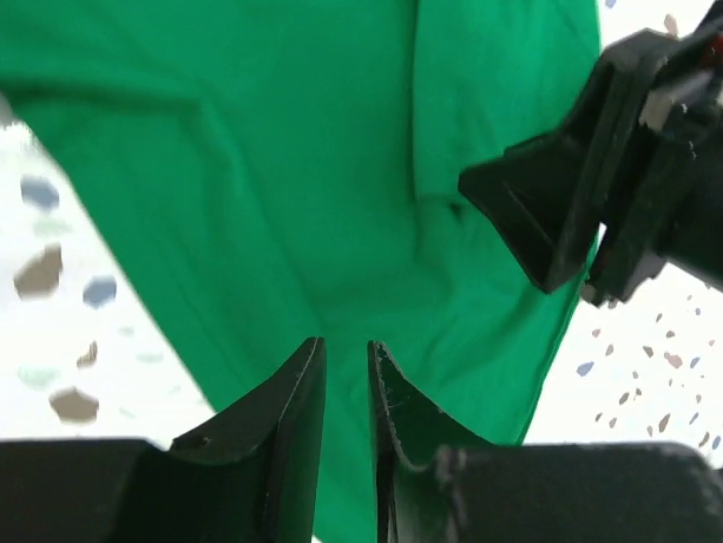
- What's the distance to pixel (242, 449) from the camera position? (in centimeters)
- It's about 6.6 cm away.
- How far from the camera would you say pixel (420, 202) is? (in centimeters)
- I'd say 28.0 cm.
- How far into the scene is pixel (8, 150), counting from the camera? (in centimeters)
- Its depth is about 20.3 cm.
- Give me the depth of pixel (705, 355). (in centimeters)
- About 43.3 cm.
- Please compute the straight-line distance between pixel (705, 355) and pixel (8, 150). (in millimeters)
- Roughly 556 mm in a straight line.
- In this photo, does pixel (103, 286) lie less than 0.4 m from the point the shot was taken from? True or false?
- true
